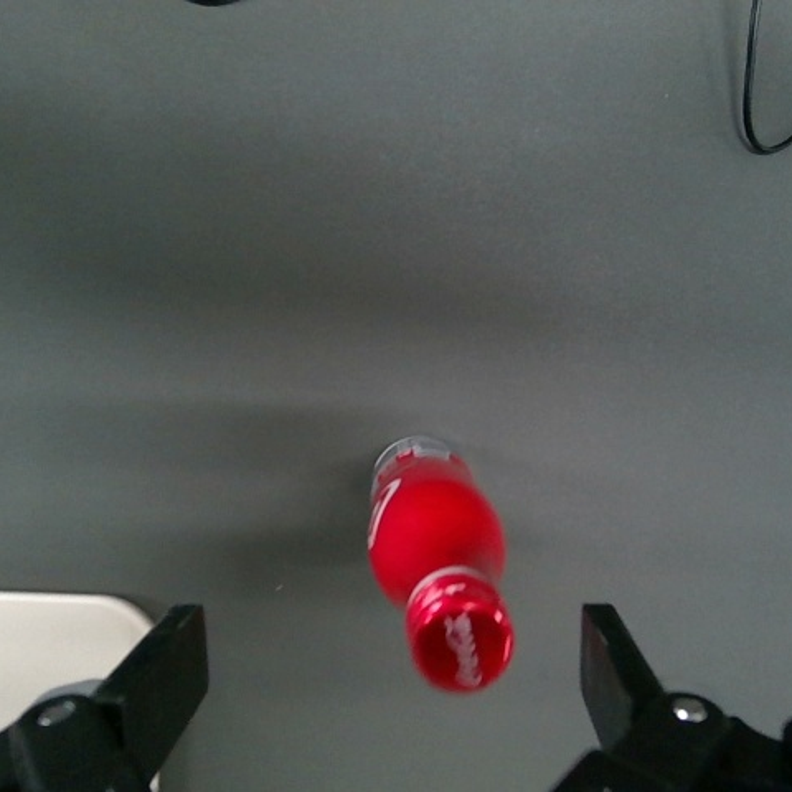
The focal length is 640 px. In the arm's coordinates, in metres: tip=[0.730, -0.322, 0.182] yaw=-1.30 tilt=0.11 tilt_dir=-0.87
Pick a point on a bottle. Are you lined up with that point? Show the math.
Bottle: pixel (436, 558)
Where the gripper would land: (381, 533)
Gap right in the picture ≈ 0.016 m
Gap up in the picture ≈ 0.000 m
Picture right, in the arm's axes = (cos(yaw), sin(yaw)) = (cos(-1.30), sin(-1.30)) = (0.267, -0.964)
Picture up, in the arm's axes = (-sin(yaw), cos(yaw)) = (0.964, 0.267)
Move = gap right × picture right + gap up × picture up = 0.016 × (0.267, -0.964) + 0.000 × (0.964, 0.267) = (0.004, -0.015) m
Goal = tip + move = (0.730, -0.322) + (0.004, -0.015) = (0.734, -0.337) m
Length of the move = √(0.004² + (-0.015)²) = 0.016 m
Lined up (within 0.02 m)? 0.016 < 0.02, so yes
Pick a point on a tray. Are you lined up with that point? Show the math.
Tray: pixel (9, 644)
Where the gripper would land: (381, 533)
Gap right in the picture ≈ -0.196 m
Gap up in the picture ≈ -0.087 m
Picture right, in the arm's axes = (cos(yaw), sin(yaw)) = (cos(-1.30), sin(-1.30)) = (0.267, -0.964)
Picture up, in the arm's axes = (-sin(yaw), cos(yaw)) = (0.964, 0.267)
Move = gap right × picture right + gap up × picture up = -0.196 × (0.267, -0.964) + (-0.087) × (0.964, 0.267) = (-0.136, 0.166) m
Goal = tip + move = (0.730, -0.322) + (-0.136, 0.166) = (0.594, -0.156) m
Length of the move = √((-0.136)² + 0.166²) = 0.215 m
Lined up (within 0.02 m)? 0.215 ≥ 0.02, so no
